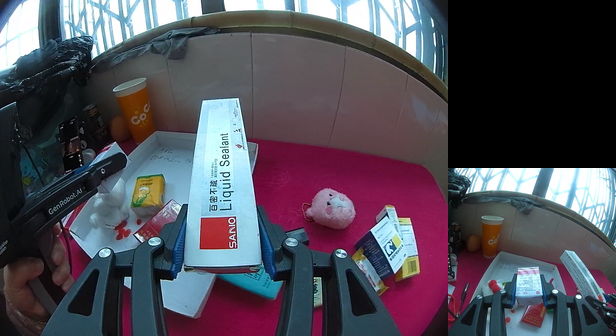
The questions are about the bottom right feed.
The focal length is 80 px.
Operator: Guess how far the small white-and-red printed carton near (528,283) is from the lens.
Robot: 95mm
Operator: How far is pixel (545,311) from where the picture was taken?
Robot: 163mm
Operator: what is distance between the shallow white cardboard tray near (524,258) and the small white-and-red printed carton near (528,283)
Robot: 234mm
